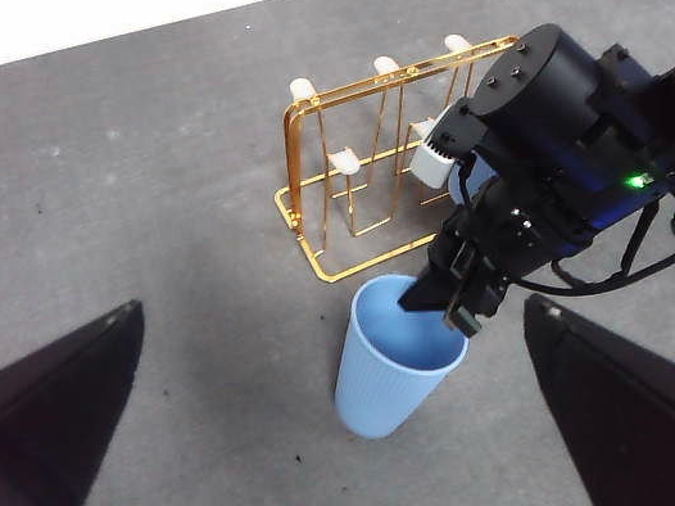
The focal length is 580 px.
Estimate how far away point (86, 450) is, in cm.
10.6
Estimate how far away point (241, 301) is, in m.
0.544
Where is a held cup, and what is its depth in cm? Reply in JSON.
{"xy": [392, 370], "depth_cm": 36.6}
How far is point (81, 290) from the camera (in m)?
0.551
